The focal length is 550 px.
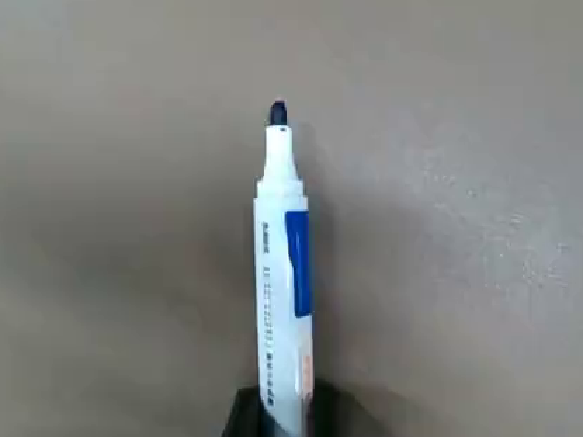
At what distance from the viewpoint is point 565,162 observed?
15.1 centimetres

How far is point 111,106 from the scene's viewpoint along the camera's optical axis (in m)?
0.16

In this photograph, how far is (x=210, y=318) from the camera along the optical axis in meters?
0.16

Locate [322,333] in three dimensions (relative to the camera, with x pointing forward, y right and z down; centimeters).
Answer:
(15.6, 0.9, 3.3)

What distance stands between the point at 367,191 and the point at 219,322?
0.06 metres

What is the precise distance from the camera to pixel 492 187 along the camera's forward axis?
0.500 ft

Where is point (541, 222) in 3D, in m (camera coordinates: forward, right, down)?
(0.151, 0.071, 0.001)

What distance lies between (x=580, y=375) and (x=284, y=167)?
0.10 metres

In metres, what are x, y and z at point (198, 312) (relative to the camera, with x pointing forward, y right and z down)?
(0.160, -0.027, 0.027)

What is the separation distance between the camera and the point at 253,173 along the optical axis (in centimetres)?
15.9

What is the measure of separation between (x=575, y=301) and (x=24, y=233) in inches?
6.36

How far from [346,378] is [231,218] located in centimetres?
5.7

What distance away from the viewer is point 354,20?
15.7 cm

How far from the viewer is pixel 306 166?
0.517ft

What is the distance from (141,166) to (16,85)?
45 millimetres

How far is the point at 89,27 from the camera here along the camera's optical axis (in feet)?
0.54

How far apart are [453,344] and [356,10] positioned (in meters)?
0.10

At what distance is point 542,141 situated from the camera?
0.496 ft
